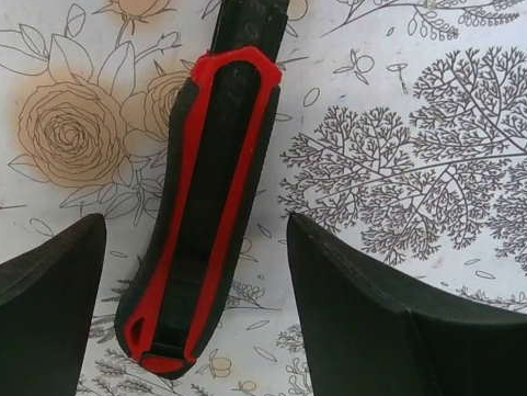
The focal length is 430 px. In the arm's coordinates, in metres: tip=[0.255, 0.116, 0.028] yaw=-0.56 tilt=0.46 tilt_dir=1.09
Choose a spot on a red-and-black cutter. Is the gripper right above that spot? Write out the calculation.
Red-and-black cutter: at (222, 115)
Where the gripper would land: (195, 224)
Gap right in the image ≈ 0.008 m
Gap up in the image ≈ 0.040 m
Image right, in the arm's axes = (cos(yaw), sin(yaw)) = (cos(-0.56), sin(-0.56)) = (0.847, -0.531)
Image up, in the arm's axes = (-sin(yaw), cos(yaw)) = (0.531, 0.847)
Move = gap right × image right + gap up × image up = 0.008 × (0.847, -0.531) + 0.040 × (0.531, 0.847) = (0.028, 0.030) m
New position = tip + move = (0.255, 0.116) + (0.028, 0.030) = (0.283, 0.146) m
Distance to move = √(0.028² + 0.030²) = 0.041 m
Lined up (within 0.02 m)? 0.041 ≥ 0.02, so no
